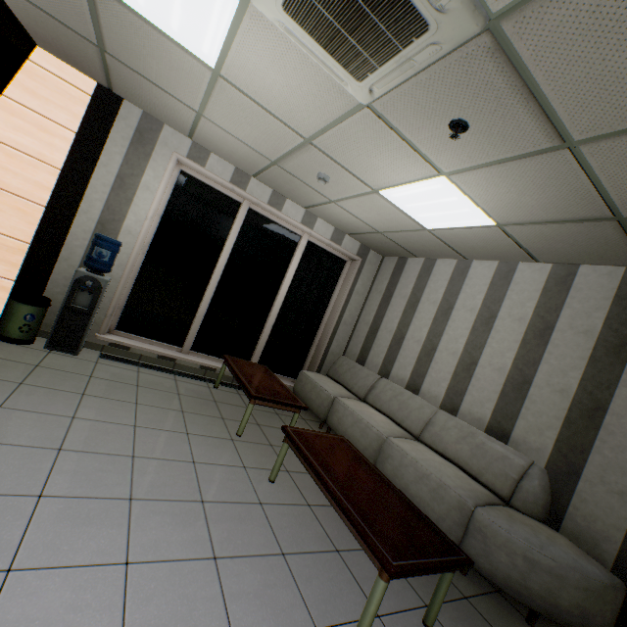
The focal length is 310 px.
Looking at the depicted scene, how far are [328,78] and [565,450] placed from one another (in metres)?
3.97

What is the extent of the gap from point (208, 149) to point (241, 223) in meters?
1.15

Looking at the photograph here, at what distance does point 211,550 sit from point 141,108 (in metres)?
4.98

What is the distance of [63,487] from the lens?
2016 mm

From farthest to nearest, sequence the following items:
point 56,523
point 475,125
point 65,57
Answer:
point 65,57 > point 475,125 > point 56,523

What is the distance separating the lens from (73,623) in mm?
1364

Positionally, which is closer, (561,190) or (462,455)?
(561,190)

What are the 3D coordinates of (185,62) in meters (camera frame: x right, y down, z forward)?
(-1.14, -2.24, 2.80)

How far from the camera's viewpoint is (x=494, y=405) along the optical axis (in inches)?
149

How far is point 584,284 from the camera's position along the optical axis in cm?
344

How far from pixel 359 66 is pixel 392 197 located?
185 cm

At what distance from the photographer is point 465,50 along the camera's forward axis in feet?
5.62

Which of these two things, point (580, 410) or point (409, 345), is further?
point (409, 345)

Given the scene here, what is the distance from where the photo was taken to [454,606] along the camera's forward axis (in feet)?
7.77

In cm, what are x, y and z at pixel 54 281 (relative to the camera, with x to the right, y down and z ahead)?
(-339, -42, 410)

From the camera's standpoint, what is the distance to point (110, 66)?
133 inches

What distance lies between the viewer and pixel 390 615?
6.76ft

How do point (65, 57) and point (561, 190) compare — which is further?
point (65, 57)

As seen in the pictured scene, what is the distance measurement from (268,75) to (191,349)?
4.07 meters

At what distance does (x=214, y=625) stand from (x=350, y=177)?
3.92 metres

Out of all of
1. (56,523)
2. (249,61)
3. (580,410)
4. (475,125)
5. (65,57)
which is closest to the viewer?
(56,523)

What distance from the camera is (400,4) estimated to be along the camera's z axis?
156cm

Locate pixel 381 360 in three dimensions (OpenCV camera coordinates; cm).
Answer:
(120, 82, 553)
